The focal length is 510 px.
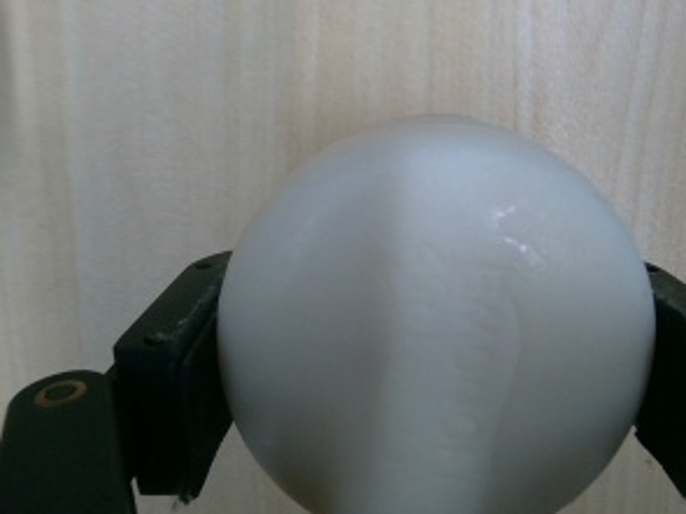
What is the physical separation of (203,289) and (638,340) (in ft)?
0.21

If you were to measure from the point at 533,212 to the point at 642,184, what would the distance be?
71mm

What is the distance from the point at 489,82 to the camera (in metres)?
0.11

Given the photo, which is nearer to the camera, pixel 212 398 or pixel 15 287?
pixel 212 398

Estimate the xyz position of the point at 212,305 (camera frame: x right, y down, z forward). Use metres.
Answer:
(-0.020, 0.008, 0.080)

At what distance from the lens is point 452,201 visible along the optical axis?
63mm

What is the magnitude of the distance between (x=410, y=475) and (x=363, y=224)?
3.5cm

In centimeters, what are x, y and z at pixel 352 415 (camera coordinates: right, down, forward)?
(0.1, 2.1, 6.8)

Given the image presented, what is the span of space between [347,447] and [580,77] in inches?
3.78

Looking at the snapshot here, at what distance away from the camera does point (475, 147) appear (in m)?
0.07

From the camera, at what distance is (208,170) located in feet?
0.39

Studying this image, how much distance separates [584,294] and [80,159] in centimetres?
11.0

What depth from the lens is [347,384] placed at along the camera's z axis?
2.66 inches

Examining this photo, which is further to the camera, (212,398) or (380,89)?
(380,89)

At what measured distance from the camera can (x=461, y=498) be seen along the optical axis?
0.224 ft

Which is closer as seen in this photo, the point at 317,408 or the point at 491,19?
the point at 317,408

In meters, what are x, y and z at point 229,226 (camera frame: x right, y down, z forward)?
(-0.027, -0.007, 0.120)

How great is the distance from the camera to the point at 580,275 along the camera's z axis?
65 mm

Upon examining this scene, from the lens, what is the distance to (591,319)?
0.07 meters

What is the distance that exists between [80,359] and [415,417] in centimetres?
9.5

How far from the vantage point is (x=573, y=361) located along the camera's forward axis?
0.216 ft
